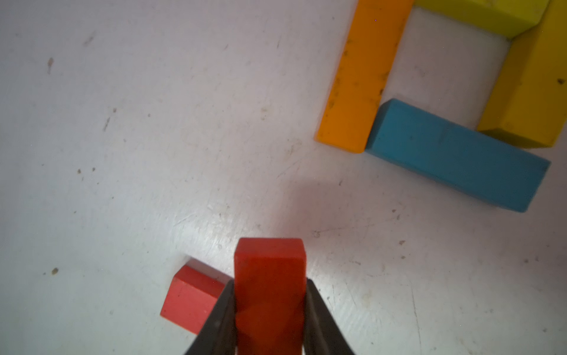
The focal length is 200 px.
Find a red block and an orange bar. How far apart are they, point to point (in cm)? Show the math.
Red block: at (269, 264), depth ~ 7.8 cm
Orange bar: at (365, 73), depth ~ 11.1 cm
Offset across the image ~ 10.1 cm
Depth offset = 11.1 - 7.8 = 3.3 cm
Total distance = sqrt(offset across the image**2 + depth offset**2) = sqrt(10.1**2 + 3.3**2) = 10.6 cm
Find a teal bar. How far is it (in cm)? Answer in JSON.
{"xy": [457, 154], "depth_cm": 11.2}
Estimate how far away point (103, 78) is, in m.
0.136
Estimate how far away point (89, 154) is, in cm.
14.1
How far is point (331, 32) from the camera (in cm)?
12.3
